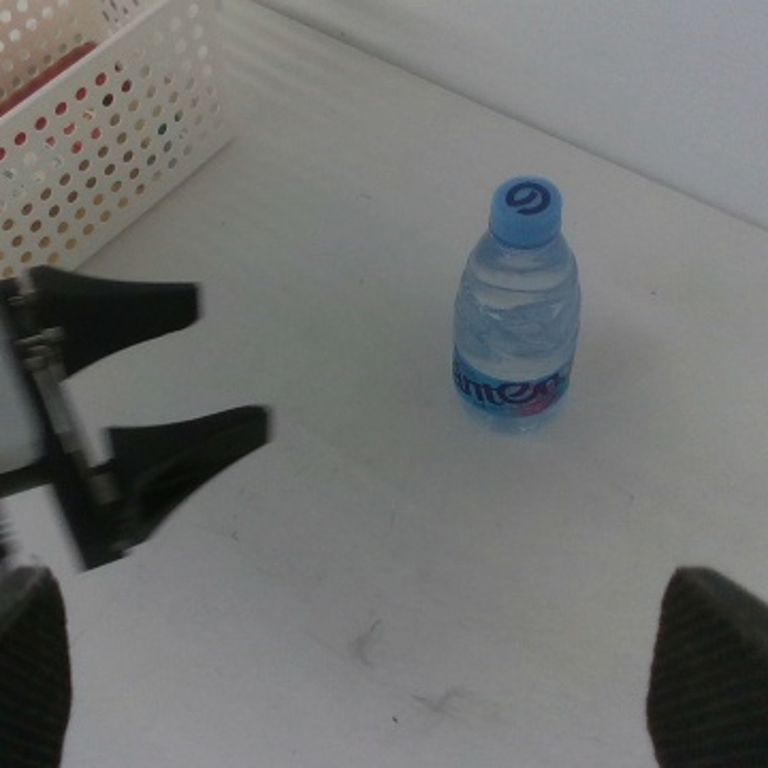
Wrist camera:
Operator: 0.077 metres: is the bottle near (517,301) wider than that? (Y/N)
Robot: N
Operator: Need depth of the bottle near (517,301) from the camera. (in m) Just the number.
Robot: 0.463
